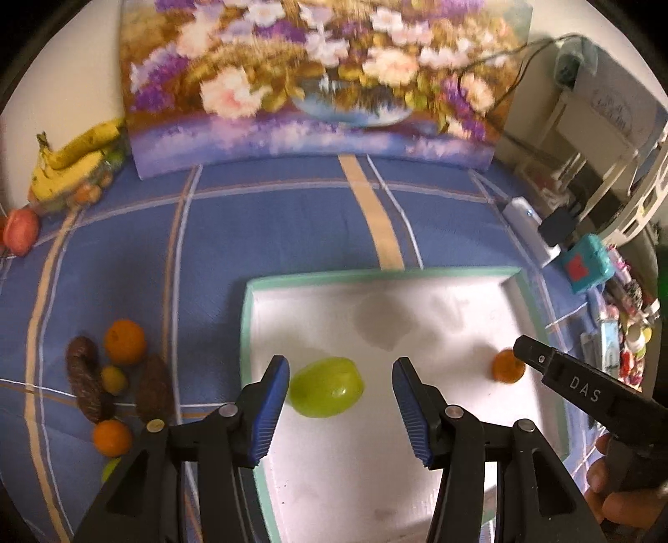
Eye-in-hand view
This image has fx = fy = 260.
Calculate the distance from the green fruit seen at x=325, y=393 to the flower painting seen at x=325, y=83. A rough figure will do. ~33 centimetres
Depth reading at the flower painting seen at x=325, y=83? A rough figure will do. Depth: 24 centimetres.
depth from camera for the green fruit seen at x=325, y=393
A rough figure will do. Its depth is about 14 centimetres.
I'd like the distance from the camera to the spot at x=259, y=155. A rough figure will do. Close to 30 centimetres.
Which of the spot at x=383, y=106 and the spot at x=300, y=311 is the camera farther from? The spot at x=383, y=106 is the more distant one.
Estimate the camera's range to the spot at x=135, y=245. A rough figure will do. The depth is 21 centimetres.
